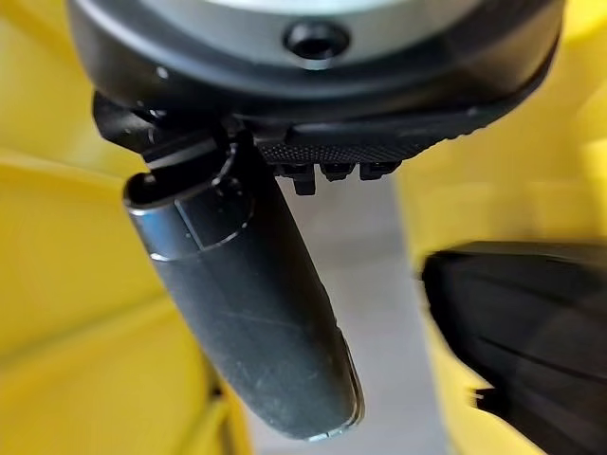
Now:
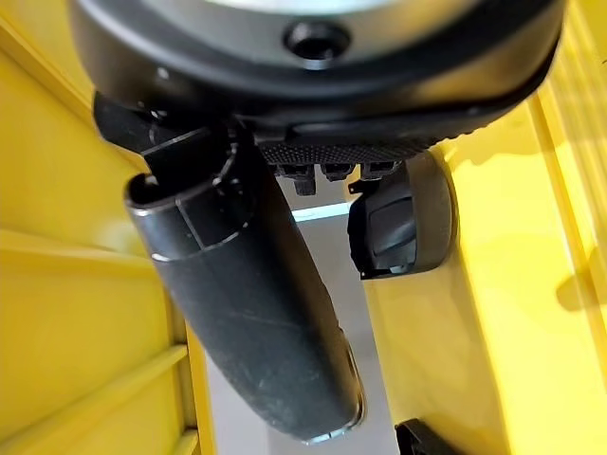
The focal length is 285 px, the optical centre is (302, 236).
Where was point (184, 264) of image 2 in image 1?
on the gripper
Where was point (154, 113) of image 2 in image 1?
on the gripper
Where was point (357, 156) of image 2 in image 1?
on the gripper
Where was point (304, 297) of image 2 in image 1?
on the gripper
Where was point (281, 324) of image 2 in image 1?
on the gripper
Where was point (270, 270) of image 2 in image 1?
on the gripper
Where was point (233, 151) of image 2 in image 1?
on the gripper
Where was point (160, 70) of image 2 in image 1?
on the gripper
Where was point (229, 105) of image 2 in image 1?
on the gripper
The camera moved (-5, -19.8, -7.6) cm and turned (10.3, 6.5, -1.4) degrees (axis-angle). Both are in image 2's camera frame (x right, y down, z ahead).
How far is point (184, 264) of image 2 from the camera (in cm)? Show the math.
Same point in image 1: it moves with the camera, so can't triangulate
Estimated depth: about 6.1 cm
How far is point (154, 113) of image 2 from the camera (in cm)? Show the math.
Same point in image 1: it moves with the camera, so can't triangulate
Estimated depth: about 5.7 cm
